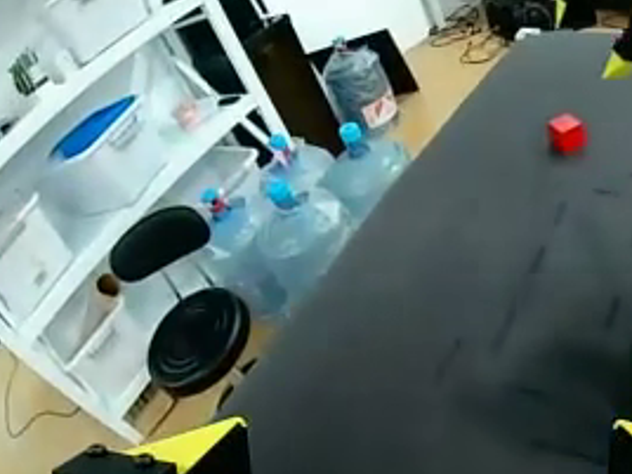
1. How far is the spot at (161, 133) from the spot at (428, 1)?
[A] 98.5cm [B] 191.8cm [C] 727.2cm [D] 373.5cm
B
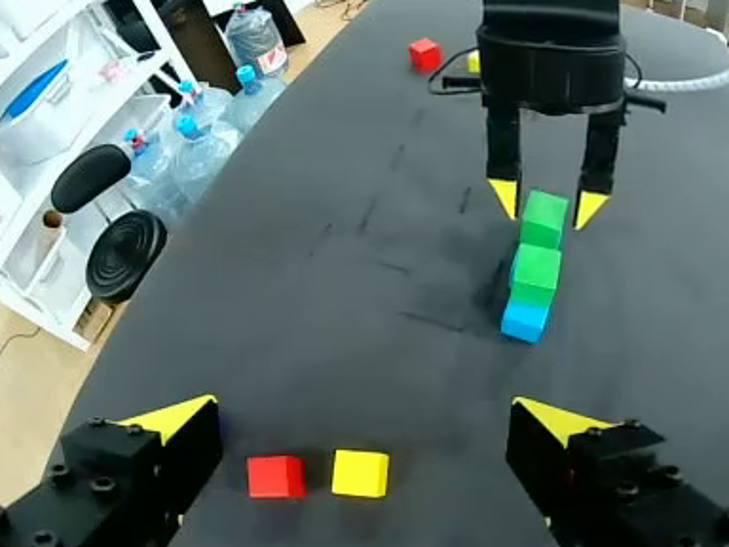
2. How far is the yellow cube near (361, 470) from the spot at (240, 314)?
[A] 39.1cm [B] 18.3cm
B
